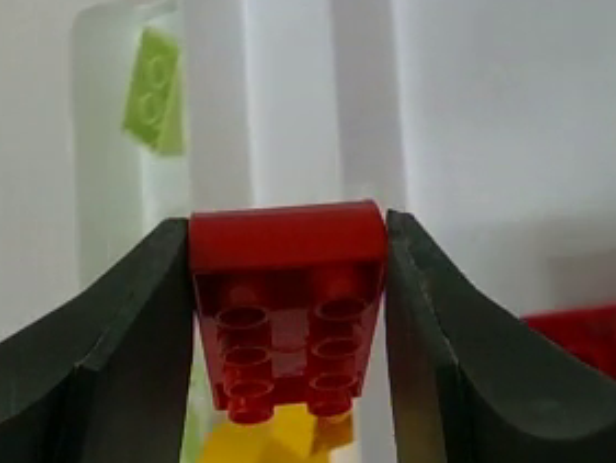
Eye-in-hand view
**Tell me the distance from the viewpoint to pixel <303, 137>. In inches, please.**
about 12.8 in

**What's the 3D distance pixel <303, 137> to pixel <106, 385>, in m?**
about 0.243 m

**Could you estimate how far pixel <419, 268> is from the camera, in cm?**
about 11.6 cm

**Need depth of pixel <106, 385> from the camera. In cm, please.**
about 8.8 cm

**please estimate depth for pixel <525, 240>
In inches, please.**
about 10.2 in

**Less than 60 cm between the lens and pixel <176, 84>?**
yes

